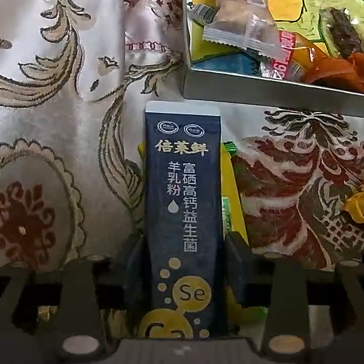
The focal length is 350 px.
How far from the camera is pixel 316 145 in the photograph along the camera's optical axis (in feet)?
0.755

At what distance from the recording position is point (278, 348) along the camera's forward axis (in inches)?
2.38

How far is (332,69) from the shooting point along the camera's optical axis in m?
0.223

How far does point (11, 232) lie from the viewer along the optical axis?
0.426ft

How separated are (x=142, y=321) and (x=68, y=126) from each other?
0.335 ft

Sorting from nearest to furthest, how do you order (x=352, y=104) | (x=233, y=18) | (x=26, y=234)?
1. (x=26, y=234)
2. (x=233, y=18)
3. (x=352, y=104)

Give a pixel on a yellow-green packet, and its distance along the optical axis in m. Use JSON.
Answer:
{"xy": [231, 188], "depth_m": 0.191}

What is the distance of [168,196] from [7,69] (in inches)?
4.01

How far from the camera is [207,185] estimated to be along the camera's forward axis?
0.502 feet

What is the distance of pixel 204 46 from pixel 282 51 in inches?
2.67

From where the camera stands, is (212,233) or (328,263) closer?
(212,233)

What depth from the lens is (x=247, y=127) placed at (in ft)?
0.750

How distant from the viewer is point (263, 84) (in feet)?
0.745

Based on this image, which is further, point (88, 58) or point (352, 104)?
point (352, 104)

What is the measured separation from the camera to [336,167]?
22.2 cm

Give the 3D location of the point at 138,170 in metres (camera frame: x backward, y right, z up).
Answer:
(-0.182, -0.023, 0.006)

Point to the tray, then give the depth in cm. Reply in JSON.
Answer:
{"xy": [276, 96], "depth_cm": 23.7}

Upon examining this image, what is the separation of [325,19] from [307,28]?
0.029m

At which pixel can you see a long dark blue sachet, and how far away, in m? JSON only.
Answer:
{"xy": [183, 188], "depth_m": 0.152}

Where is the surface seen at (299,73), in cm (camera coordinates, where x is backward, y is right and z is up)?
(-24.9, 9.0, 8.2)
